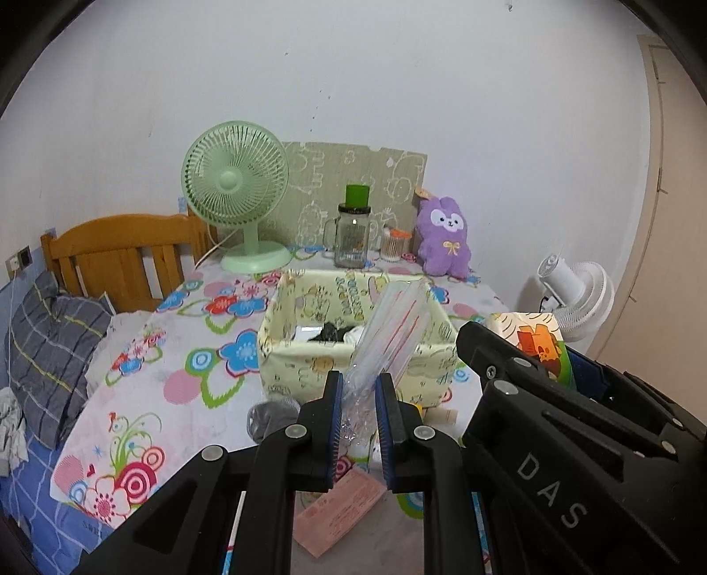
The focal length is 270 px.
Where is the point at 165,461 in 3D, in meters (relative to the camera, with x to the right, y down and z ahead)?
(-0.194, 0.154, 0.192)

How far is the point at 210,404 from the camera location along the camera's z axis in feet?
0.88

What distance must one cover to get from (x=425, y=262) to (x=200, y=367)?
1.704 feet

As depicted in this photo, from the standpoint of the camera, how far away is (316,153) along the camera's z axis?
0.59 m

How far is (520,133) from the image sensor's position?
0.56 m

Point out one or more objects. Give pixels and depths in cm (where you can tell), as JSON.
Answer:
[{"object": "clear plastic bag", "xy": [389, 336]}, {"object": "grey sock", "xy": [272, 416], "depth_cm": 21.6}, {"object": "fabric bin", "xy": [283, 354], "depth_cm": 22.5}]

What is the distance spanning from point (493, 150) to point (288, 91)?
1.853 ft

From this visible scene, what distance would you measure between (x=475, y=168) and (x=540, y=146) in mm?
260

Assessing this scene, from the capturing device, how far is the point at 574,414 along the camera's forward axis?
0.05 meters

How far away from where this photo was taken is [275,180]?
0.44m

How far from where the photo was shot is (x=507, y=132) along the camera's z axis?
0.56 m

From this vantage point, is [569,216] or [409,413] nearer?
[409,413]

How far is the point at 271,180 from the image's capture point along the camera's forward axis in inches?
17.17

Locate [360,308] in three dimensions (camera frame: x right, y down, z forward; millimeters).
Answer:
(5, -2, 377)

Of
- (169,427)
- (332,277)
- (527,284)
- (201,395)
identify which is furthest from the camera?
(527,284)

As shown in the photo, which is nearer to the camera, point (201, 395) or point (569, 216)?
point (201, 395)

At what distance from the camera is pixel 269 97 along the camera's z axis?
0.50 m

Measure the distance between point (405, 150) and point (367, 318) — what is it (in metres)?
0.48
